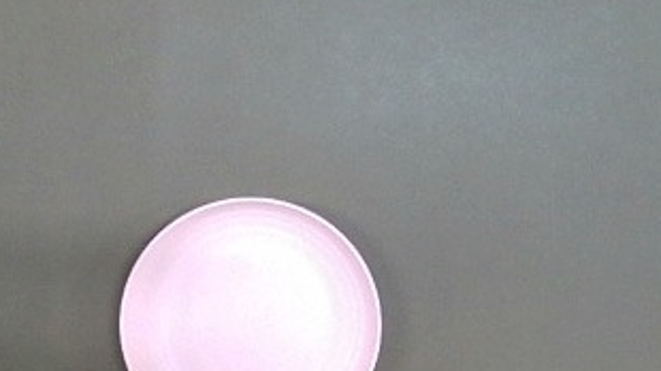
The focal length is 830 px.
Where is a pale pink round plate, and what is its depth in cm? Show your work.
Pixel: (252, 325)
Endpoints: (118, 326), (382, 326)
Size in pixels = 382 − 118 = 264 px
Physical size ≈ 20.0 cm
Depth = focal length × physical size / size in pixels = 830 × 20.0 / 264 = 62.9 cm
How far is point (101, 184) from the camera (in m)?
0.628
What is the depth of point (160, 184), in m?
0.628
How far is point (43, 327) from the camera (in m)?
0.646
